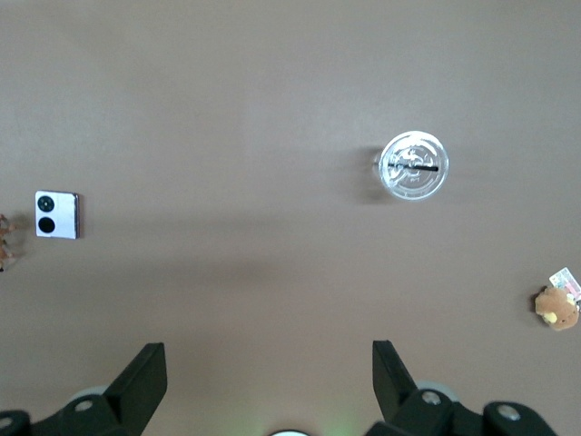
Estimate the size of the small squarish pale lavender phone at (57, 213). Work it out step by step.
Physical size: about 8.6 cm
Endpoints: (57, 192), (57, 237)
Apparent size = 237 - 192 = 45 px
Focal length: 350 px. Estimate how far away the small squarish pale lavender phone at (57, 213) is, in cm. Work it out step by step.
Distance = focal length * physical size / apparent size = 350 * 8.6 / 45 = 66.9 cm
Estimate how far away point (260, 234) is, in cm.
65.9
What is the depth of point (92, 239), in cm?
67.4
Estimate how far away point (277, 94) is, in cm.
61.9
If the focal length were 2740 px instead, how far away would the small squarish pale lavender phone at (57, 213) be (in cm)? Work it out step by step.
Distance = focal length * physical size / apparent size = 2740 * 8.6 / 45 = 523.6 cm
